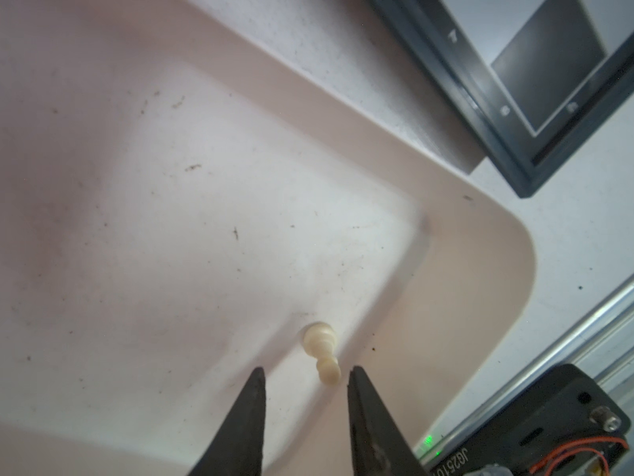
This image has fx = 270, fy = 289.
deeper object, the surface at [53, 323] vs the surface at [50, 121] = surface at [53, 323]
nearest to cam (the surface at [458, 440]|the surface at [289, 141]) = surface at [289, 141]
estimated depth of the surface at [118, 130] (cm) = 8.5
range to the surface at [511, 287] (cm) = 8.6
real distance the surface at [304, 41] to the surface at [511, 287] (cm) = 9.9
